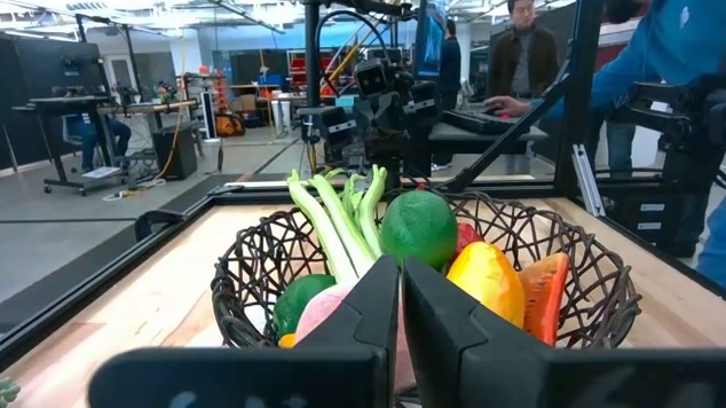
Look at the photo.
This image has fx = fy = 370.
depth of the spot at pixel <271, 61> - 162 inches
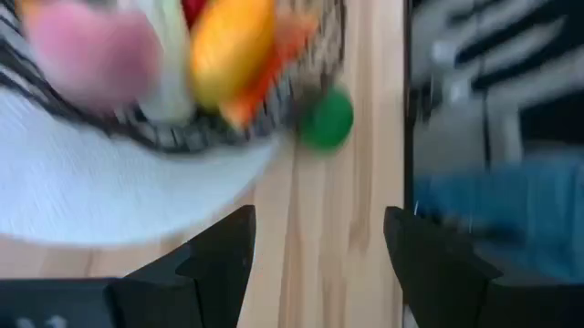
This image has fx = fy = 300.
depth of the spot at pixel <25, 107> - 10 inches
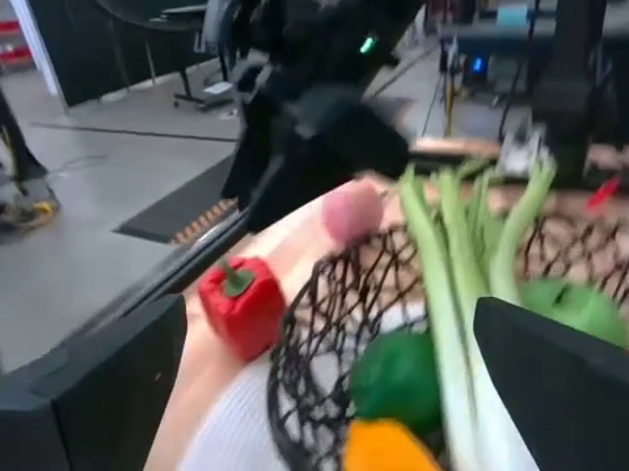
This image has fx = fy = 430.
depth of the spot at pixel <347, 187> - 19 inches
